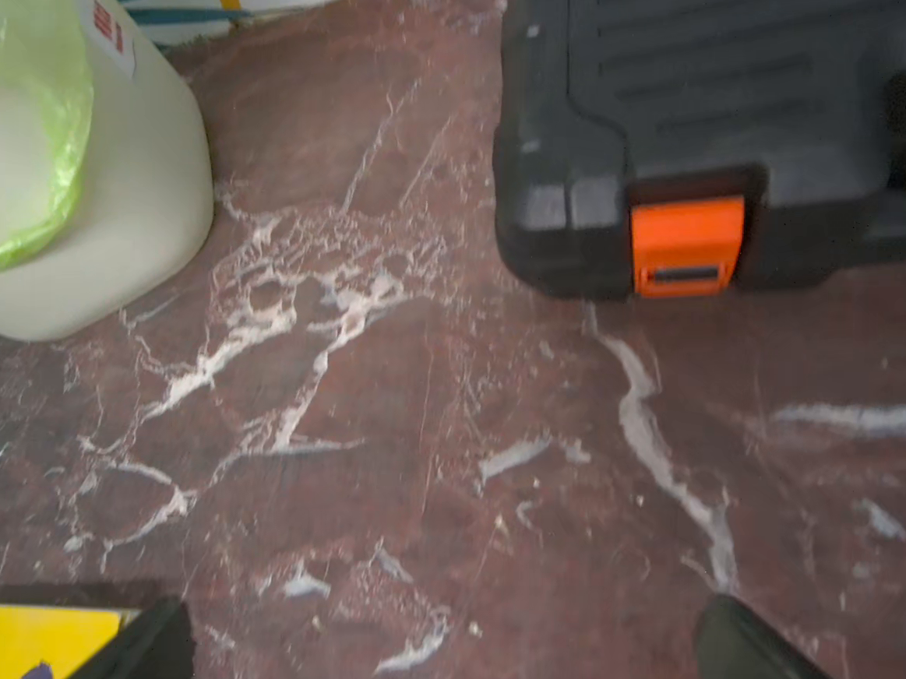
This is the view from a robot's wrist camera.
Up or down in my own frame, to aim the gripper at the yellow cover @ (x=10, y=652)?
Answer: Down
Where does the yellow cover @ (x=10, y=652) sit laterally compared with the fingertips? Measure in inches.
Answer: 8.7 in to the left
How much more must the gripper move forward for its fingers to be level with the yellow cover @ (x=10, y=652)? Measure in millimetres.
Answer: About 105 mm
